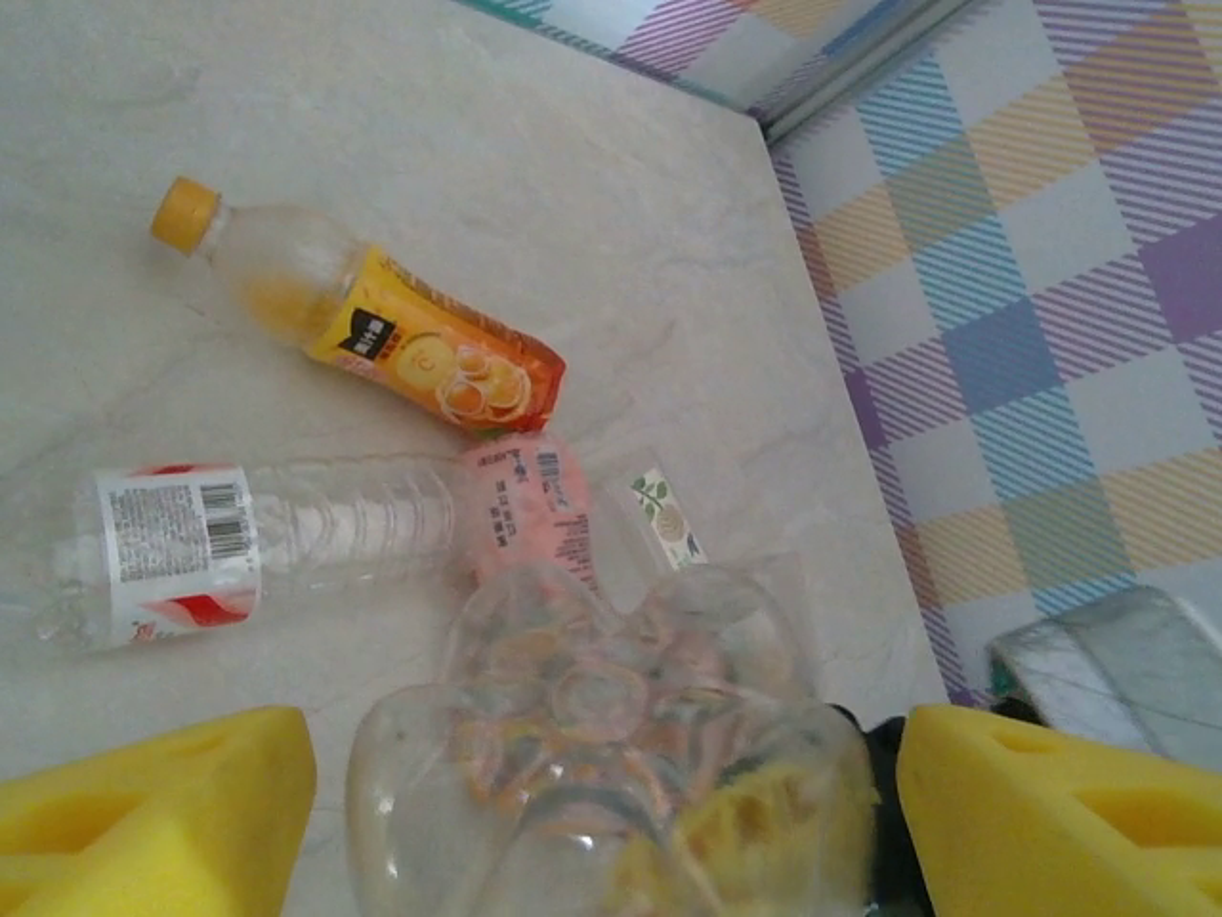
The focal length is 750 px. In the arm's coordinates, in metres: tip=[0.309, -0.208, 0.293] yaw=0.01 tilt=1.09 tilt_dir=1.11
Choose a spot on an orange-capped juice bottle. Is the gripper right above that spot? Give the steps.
Orange-capped juice bottle: at (411, 342)
Going straight down, the gripper lands at: (125, 802)
Error right in the image: about 0.061 m
Error up in the image: about 0.200 m
Image right, in the arm's axes = (cos(yaw), sin(yaw)) = (cos(0.01), sin(0.01)) = (1.000, 0.010)
Image up, in the arm's axes = (-sin(yaw), cos(yaw)) = (-0.010, 1.000)
Move = error right * image right + error up * image up = 0.061 * (1.000, 0.010) + 0.200 * (-0.010, 1.000) = (0.059, 0.201) m
New position = tip + move = (0.309, -0.208) + (0.059, 0.201) = (0.368, -0.007) m
Length of the move = sqrt(0.059^2 + 0.201^2) = 0.209 m
Lined up (within 0.02 m)? 0.209 >= 0.02, so no
